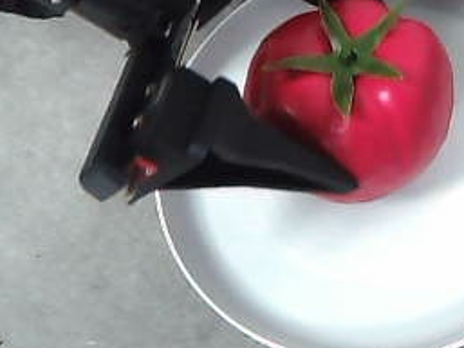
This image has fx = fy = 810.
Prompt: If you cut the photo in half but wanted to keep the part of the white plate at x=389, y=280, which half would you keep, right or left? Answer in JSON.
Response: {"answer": "right"}

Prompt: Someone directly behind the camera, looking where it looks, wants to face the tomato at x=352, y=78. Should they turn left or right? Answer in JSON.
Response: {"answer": "right"}

